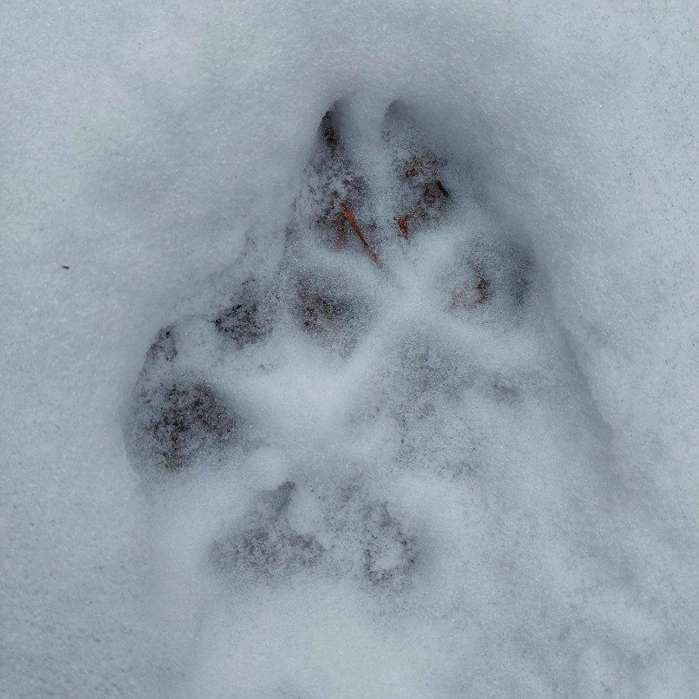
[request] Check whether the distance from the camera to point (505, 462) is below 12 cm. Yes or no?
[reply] No.
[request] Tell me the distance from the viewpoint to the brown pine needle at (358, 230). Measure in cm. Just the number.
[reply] 21.4
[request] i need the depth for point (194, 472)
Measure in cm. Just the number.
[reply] 21.0
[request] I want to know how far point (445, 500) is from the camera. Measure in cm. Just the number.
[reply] 21.0
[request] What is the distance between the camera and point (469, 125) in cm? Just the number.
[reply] 20.6
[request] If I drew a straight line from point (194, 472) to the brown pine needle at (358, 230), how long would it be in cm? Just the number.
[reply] 6.5
